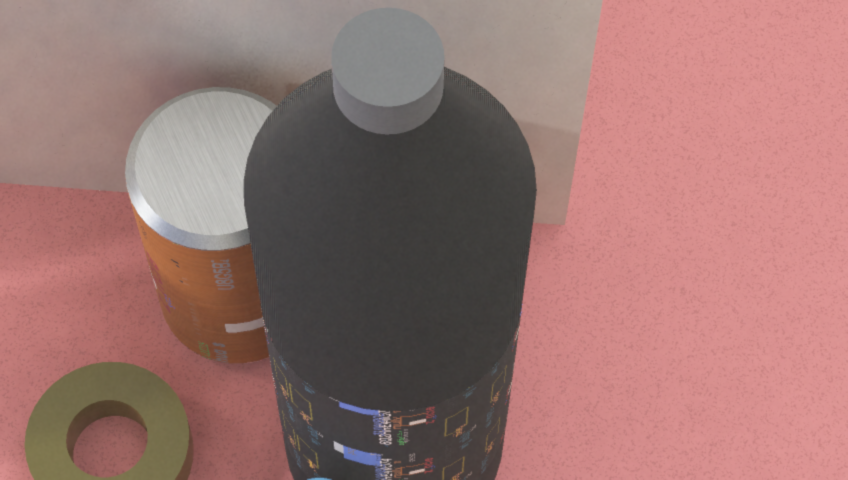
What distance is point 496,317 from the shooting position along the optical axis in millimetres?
633

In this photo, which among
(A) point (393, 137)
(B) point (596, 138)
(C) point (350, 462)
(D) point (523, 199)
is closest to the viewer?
(A) point (393, 137)

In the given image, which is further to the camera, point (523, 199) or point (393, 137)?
point (523, 199)

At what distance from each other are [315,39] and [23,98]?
13.3 cm

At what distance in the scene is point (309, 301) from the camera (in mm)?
601

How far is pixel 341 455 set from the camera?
721mm

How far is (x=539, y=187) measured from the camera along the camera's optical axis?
836mm

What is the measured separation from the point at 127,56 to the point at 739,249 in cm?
27.2

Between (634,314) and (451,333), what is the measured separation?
0.25 metres

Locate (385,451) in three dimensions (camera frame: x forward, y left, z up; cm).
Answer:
(70.5, 1.3, -7.3)

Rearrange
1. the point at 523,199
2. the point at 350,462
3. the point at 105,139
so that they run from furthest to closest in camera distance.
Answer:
the point at 105,139 > the point at 350,462 > the point at 523,199

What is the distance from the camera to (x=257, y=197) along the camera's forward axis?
1.984ft

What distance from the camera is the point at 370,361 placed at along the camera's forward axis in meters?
0.63

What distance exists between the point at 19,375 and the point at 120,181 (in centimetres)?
9.2

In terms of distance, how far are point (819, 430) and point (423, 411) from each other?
22.6 centimetres

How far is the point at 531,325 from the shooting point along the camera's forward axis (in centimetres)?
84.8

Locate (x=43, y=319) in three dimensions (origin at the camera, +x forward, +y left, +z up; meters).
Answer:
(0.847, 0.157, -0.033)

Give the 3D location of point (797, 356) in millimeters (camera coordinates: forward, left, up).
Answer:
(843, -153, -48)

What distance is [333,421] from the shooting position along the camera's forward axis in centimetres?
69.1

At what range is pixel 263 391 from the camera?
32.87 inches

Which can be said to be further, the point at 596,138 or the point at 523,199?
the point at 596,138
